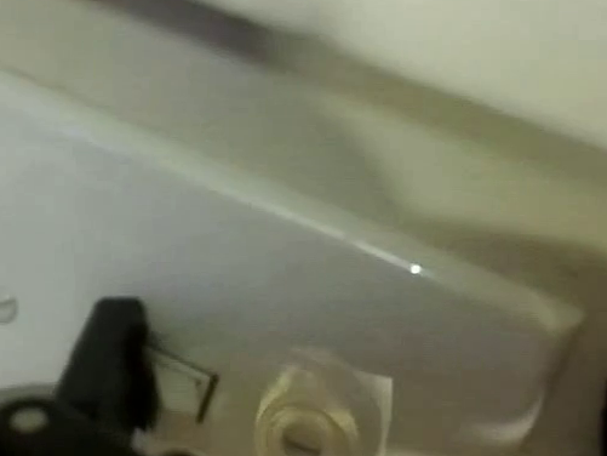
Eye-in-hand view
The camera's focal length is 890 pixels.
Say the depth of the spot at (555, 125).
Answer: 125 millimeters
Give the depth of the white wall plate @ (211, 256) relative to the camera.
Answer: 149 millimeters
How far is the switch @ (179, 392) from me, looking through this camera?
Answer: 155 millimeters
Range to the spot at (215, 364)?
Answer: 153 millimeters
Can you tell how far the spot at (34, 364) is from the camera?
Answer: 160 millimeters
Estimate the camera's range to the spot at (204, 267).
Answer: 150 millimeters
